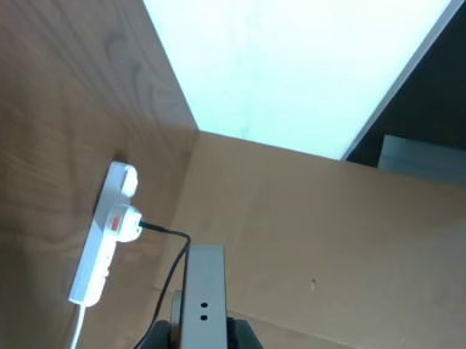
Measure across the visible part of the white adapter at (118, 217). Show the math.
Actual span: about 20.5 cm
Endpoints: (91, 305), (134, 168)
Span in pixels = sqrt((134 - 91)^2 + (305 - 168)^2) = 144 px
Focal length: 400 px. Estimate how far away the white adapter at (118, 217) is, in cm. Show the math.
Depth = focal length * actual span / span in pixels = 400 * 20.5 / 144 = 56.9 cm
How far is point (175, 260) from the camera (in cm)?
93.1
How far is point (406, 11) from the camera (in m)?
0.418
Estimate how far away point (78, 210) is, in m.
0.507
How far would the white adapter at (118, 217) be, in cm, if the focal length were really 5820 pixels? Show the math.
Depth = focal length * actual span / span in pixels = 5820 * 20.5 / 144 = 828.5 cm
